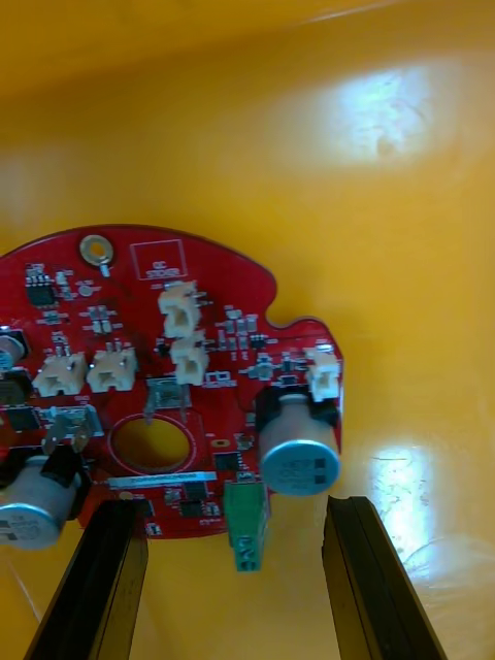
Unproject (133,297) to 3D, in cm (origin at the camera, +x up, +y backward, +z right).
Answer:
(0.5, -8.1, -2.1)

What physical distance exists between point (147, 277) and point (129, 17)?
49 millimetres

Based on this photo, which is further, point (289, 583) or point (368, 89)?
point (289, 583)

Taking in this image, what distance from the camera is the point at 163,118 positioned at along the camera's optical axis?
83 millimetres

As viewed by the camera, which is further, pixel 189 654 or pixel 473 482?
pixel 189 654

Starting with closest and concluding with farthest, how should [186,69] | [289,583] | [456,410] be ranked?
[186,69] < [456,410] < [289,583]

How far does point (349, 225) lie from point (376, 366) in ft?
0.116

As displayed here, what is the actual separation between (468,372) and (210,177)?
0.254 feet

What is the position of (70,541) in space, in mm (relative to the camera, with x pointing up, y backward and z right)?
(-67, -121, -50)

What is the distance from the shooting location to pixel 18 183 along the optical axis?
8.7 centimetres

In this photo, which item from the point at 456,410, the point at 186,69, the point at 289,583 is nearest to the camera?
the point at 186,69

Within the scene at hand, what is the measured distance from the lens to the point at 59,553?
0.401ft

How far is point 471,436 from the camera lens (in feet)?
0.346

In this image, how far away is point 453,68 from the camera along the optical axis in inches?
3.09

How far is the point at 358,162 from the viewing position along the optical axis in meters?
0.084

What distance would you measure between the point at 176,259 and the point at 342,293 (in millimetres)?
40

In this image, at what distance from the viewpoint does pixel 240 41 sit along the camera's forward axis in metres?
0.077

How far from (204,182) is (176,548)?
10.5cm

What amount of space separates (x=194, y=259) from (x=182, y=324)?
13 millimetres

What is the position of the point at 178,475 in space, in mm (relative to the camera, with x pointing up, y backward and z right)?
(-40, -105, -15)

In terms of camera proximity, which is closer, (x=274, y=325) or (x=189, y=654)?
(x=274, y=325)

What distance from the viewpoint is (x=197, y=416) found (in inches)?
3.75

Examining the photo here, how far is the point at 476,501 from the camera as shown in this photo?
4.43 inches
